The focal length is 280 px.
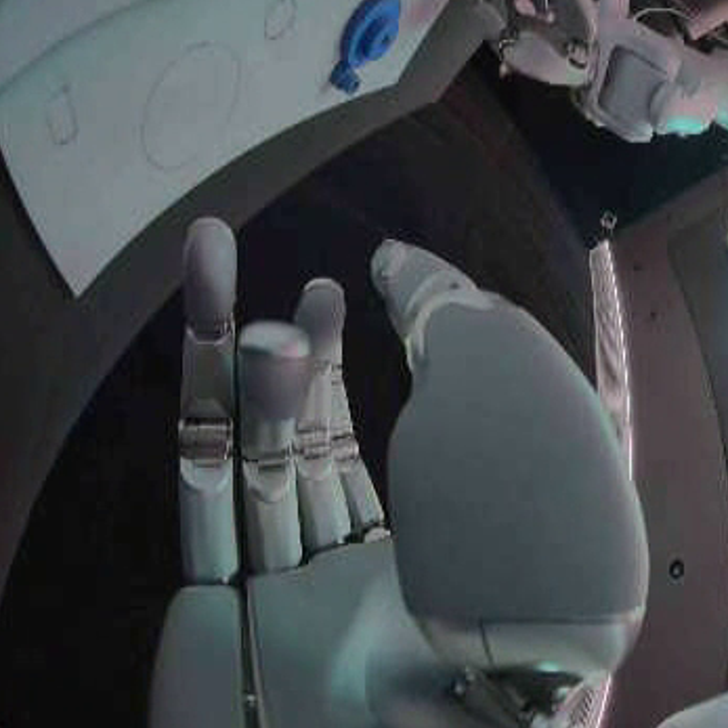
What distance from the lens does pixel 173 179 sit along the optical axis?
0.465ft

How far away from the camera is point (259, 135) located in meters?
0.188

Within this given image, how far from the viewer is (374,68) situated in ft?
0.796

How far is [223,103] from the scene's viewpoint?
133mm
